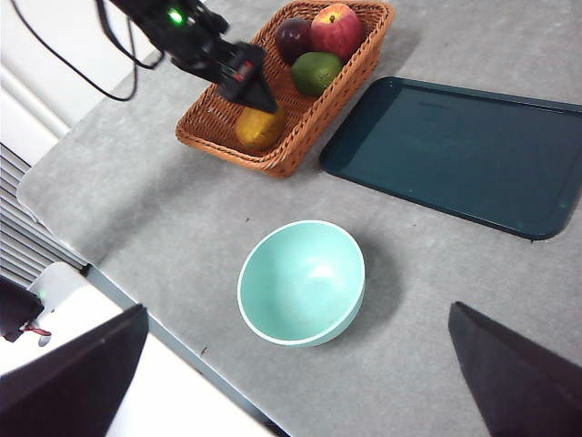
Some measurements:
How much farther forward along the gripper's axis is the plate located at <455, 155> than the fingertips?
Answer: around 33.0 centimetres
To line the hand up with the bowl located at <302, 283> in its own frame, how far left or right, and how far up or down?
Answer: right: 0.4 centimetres and down: 14.1 centimetres
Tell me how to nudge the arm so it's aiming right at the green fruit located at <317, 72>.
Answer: right: 2.4 centimetres and up: 5.5 centimetres
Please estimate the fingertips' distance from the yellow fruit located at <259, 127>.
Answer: around 41.3 centimetres
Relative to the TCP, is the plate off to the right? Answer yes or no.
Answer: yes
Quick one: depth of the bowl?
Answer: around 41.6 centimetres
